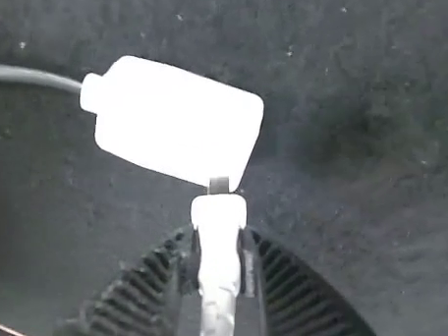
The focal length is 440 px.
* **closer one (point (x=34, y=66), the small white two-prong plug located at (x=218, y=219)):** the small white two-prong plug located at (x=218, y=219)
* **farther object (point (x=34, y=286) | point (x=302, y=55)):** point (x=34, y=286)
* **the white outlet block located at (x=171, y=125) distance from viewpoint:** 14.0 cm
